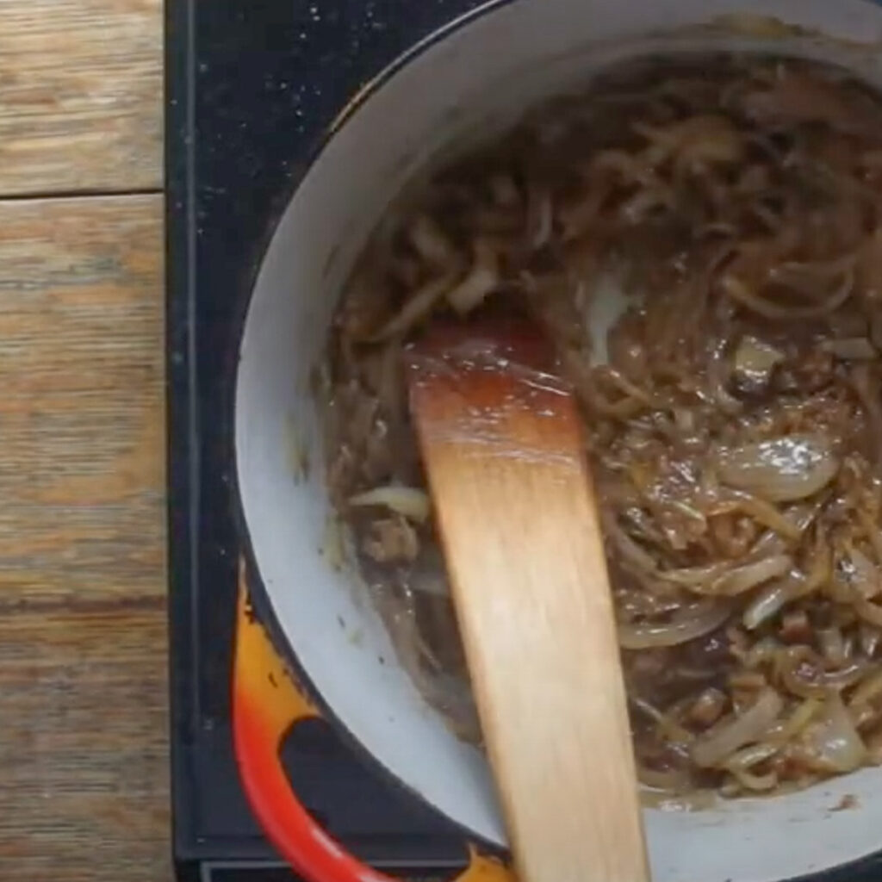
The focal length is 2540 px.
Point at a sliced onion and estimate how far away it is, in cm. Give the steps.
Location: (779, 467)
Edge pixels: (718, 470), (838, 463)
Size in the image = sqrt((838 - 718)^2 + (470 - 463)^2) = 120 px
Real size ≈ 3.8 cm
Depth = focal length * real size / size in the image = 2540 * 3.8 / 120 = 80.4 cm
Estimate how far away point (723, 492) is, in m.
0.803
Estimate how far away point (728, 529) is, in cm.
80.0
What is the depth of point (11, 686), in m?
0.805
